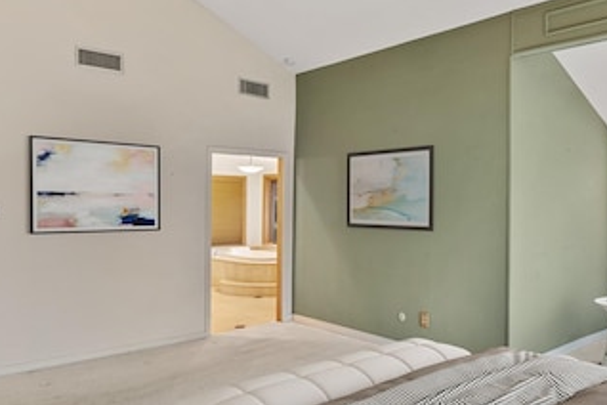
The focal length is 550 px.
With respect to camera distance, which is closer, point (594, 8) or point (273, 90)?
point (594, 8)

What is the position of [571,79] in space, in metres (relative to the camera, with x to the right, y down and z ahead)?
(2.49, -1.15, 4.76)

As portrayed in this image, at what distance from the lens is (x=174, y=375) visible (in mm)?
4653

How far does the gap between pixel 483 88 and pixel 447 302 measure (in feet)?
6.18

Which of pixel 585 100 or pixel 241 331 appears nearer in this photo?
pixel 585 100

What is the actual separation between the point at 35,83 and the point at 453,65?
346cm

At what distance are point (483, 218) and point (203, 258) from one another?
2897 mm

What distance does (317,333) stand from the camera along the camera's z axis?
19.2ft

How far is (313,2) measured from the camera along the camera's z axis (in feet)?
16.5

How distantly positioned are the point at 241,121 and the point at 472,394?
4582 millimetres

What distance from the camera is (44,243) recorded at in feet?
16.8

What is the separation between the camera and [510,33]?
4236 millimetres

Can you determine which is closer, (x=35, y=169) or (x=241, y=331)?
(x=35, y=169)

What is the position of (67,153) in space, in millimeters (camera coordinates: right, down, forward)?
(-1907, -403, 5186)

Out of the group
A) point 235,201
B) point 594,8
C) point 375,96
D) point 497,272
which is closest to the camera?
point 594,8

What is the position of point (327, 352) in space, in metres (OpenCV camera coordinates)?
(0.25, 1.38, 5.11)

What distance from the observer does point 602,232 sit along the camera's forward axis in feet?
17.0

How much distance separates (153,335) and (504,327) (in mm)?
3296

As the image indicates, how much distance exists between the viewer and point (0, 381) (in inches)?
186

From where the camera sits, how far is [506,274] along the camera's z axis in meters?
4.22

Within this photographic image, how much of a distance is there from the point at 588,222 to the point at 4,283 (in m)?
5.12

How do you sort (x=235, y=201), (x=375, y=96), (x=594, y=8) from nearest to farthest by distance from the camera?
(x=594, y=8)
(x=375, y=96)
(x=235, y=201)

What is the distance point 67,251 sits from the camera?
17.1 feet
